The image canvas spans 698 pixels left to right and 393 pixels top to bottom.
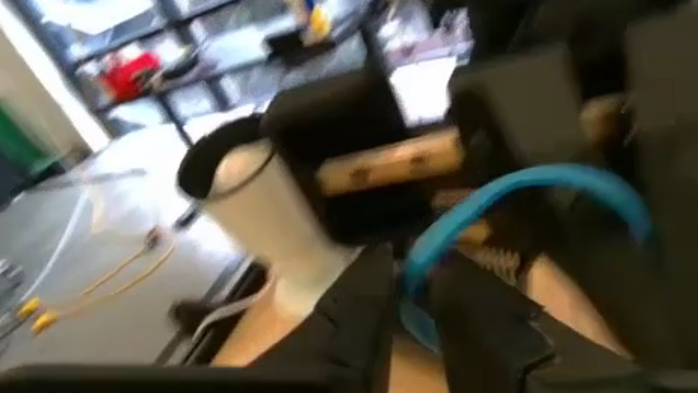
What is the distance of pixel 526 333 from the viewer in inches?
2.62

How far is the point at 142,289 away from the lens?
2.383 metres

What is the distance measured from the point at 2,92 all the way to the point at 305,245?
4.727m

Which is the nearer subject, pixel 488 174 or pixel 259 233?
pixel 488 174

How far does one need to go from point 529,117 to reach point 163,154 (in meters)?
4.041

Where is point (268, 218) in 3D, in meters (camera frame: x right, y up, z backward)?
(-0.068, -0.018, -0.418)

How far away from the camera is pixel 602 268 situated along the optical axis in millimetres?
89

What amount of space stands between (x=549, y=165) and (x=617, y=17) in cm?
5.3

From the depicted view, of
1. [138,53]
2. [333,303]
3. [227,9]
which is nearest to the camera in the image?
[333,303]

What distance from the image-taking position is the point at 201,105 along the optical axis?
3807 millimetres

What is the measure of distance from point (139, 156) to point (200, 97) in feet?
2.557

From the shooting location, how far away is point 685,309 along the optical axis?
0.258 ft

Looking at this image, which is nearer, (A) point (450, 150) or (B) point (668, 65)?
(B) point (668, 65)

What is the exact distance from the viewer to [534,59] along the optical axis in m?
0.115

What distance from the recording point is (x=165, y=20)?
3795mm

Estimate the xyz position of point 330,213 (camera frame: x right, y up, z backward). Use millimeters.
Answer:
(-6, -6, -164)

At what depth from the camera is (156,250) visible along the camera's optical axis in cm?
267.3

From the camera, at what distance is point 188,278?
7.580 feet

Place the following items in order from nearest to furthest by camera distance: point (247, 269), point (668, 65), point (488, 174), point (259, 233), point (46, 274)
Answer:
point (668, 65)
point (488, 174)
point (259, 233)
point (247, 269)
point (46, 274)

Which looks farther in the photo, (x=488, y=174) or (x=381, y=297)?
(x=488, y=174)

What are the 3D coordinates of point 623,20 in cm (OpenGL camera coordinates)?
(7.3, 4.7, -12.5)

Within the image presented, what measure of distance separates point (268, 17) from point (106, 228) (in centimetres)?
171.9

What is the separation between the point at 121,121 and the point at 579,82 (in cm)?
484.3
